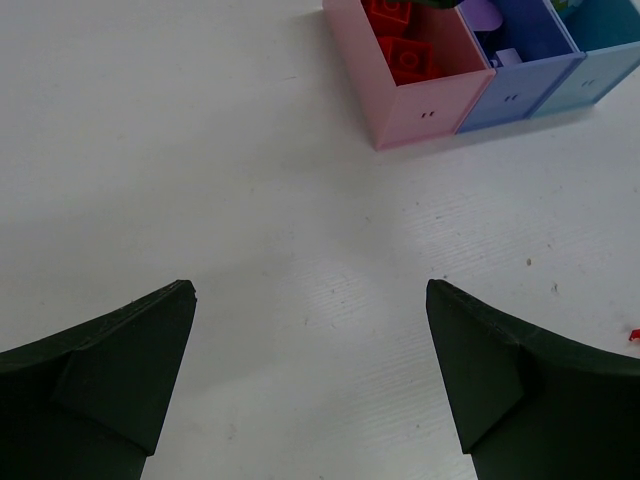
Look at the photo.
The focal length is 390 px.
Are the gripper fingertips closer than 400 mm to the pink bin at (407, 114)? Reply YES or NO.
YES
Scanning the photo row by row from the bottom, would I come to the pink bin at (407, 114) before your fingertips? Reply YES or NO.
NO
